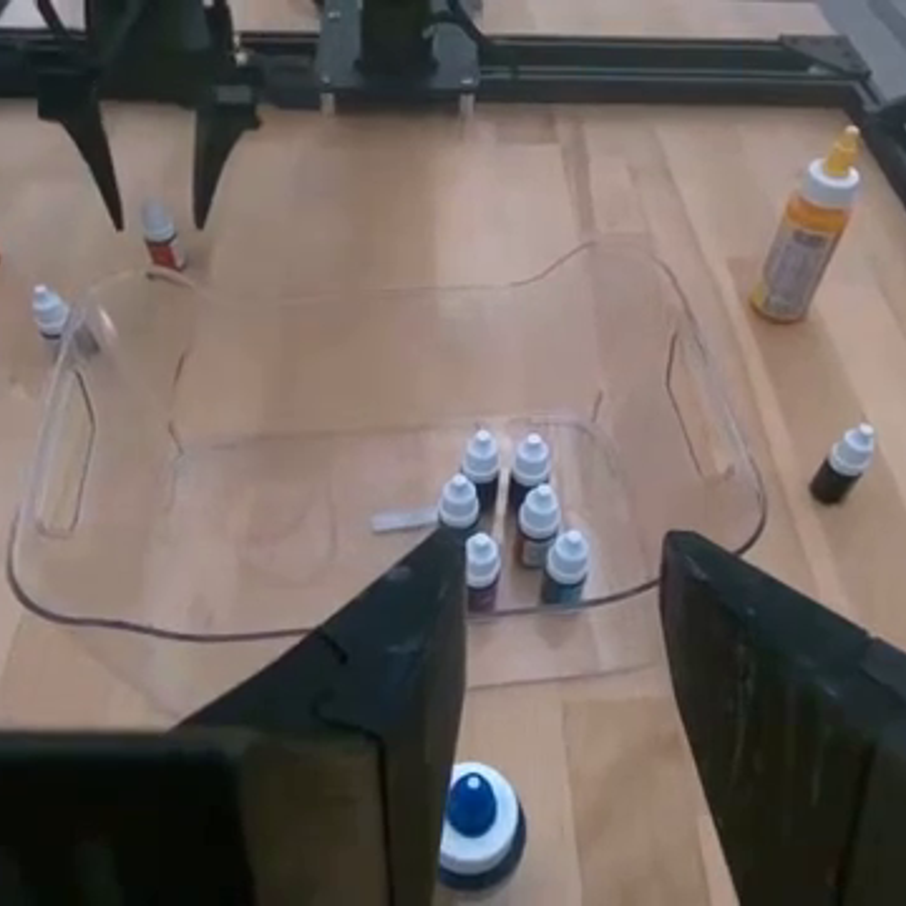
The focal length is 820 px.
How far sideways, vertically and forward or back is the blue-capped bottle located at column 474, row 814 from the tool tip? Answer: left: 1.3 cm; down: 11.8 cm; forward: 8.2 cm
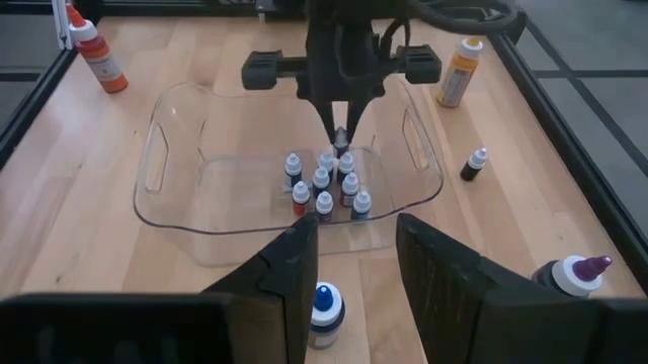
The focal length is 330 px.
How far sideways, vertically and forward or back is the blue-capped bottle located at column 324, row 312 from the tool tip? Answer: left: 1.1 cm; down: 11.2 cm; forward: 8.9 cm
